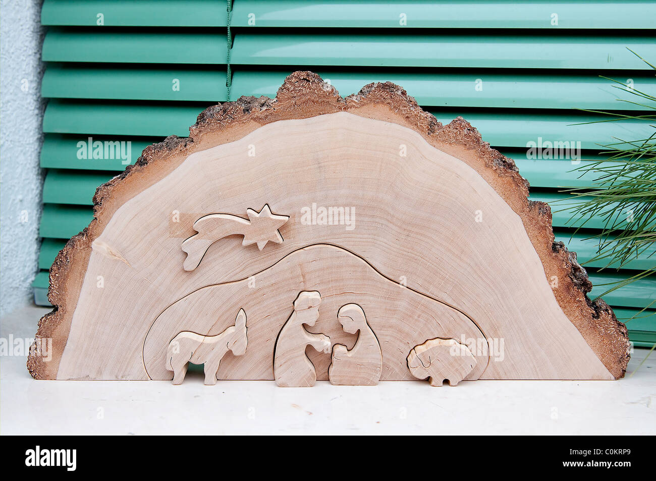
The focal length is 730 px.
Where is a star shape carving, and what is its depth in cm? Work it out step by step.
Location: (264, 227)
Opposite edges: (242, 245), (287, 215)
Apparent size = sqrt((287 - 242)^2 + (245 - 215)^2) = 54 px
Actual size ≈ 4.1 cm
Distance from the camera = focal length * actual size / apparent size = 730 * 4.1 / 54 = 55.4 cm
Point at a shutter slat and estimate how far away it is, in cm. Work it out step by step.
Location: (134, 47)
Opposite edges: (44, 45), (225, 48)
Apparent size = sqrt((225 - 44)^2 + (48 - 45)^2) = 181 px
Actual size ≈ 18.0 cm
Distance from the camera = focal length * actual size / apparent size = 730 * 18.0 / 181 = 72.6 cm
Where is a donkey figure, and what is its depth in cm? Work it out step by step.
Location: (205, 350)
Opposite edges: (166, 367), (247, 329)
Apparent size = sqrt((247 - 166)^2 + (367 - 329)^2) = 89 px
Actual size ≈ 6.8 cm
Distance from the camera = focal length * actual size / apparent size = 730 * 6.8 / 89 = 55.8 cm
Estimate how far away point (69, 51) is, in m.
0.730
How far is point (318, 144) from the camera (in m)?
0.547
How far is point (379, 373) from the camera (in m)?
0.556
